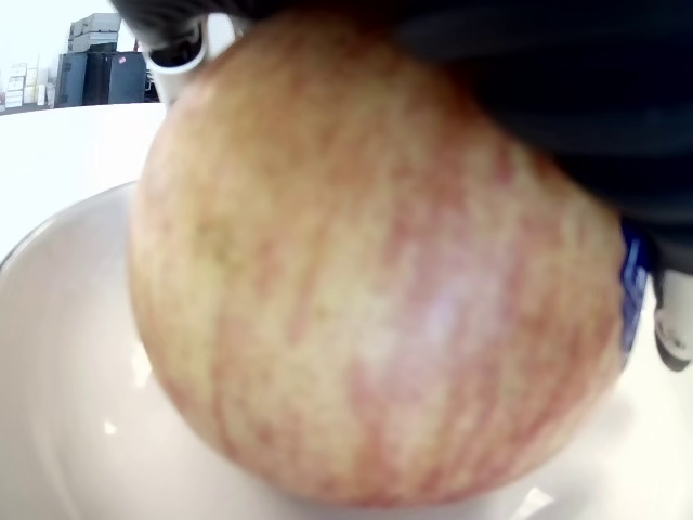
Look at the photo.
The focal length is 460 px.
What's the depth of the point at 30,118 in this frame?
14.8 inches.
